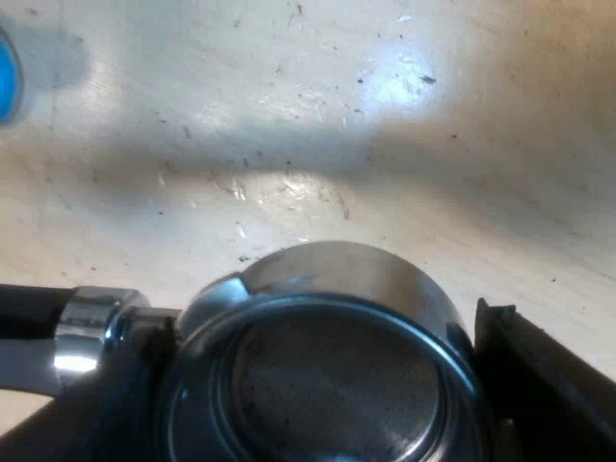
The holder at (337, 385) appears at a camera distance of one hundred twenty-nine millimetres.
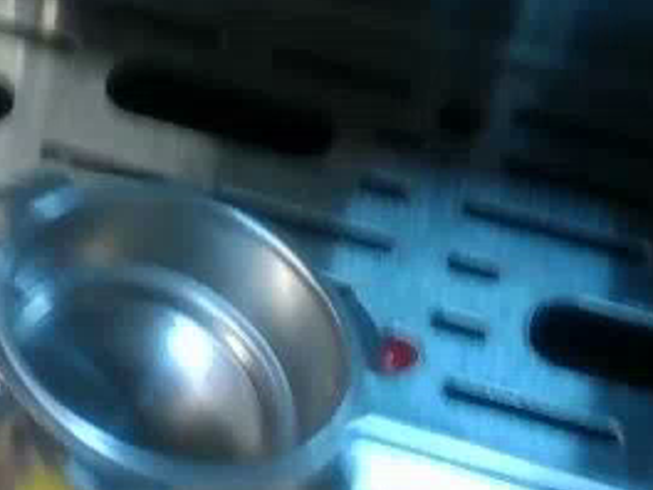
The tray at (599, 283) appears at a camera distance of three hundred forty millimetres.
